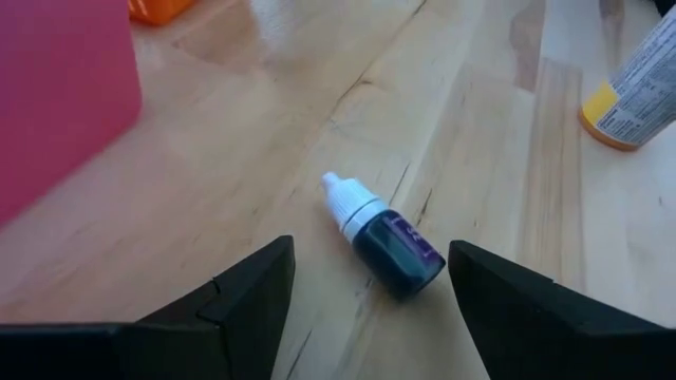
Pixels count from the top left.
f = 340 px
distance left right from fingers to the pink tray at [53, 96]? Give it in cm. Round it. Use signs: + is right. -9
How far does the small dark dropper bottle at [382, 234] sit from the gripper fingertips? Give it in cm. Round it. 1
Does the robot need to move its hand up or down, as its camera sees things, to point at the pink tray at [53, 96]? up
